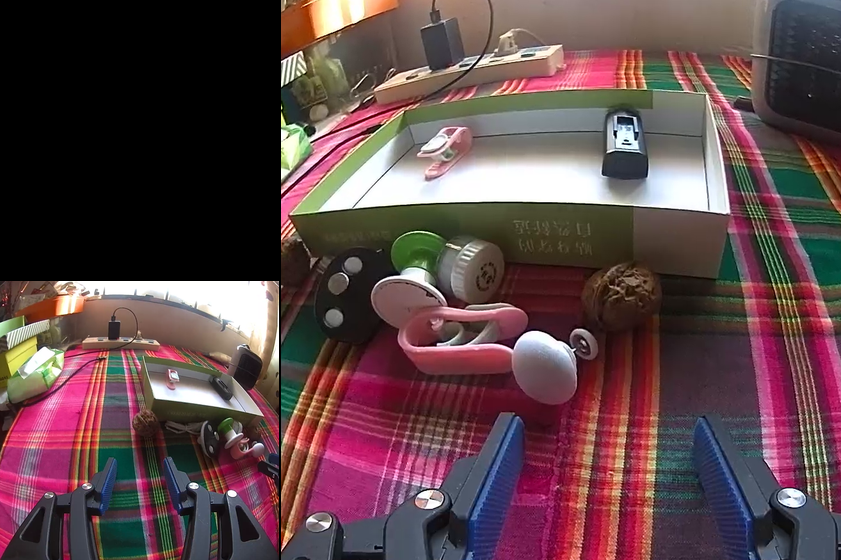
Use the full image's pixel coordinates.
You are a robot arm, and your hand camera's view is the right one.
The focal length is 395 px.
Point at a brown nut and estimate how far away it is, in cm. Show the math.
Position in the image: (622, 296)
Edge pixels: (582, 303), (661, 291)
Apparent span = sqrt((661 - 582)^2 + (303 - 291)^2) = 80 px
Real span: about 2.9 cm
Depth = focal length * real span / apparent span = 395 * 2.9 / 80 = 14.3 cm
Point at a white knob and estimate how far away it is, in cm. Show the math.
Position in the image: (544, 365)
Edge pixels: (543, 404), (545, 332)
Apparent span = sqrt((545 - 543)^2 + (404 - 332)^2) = 72 px
Real span: about 2.3 cm
Depth = focal length * real span / apparent span = 395 * 2.3 / 72 = 12.6 cm
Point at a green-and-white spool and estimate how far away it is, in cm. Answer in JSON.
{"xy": [410, 293], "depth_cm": 13.7}
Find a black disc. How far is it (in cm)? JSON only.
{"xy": [348, 294], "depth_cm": 14.8}
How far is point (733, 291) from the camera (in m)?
0.16
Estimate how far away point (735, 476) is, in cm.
8.2
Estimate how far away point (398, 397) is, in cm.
13.8
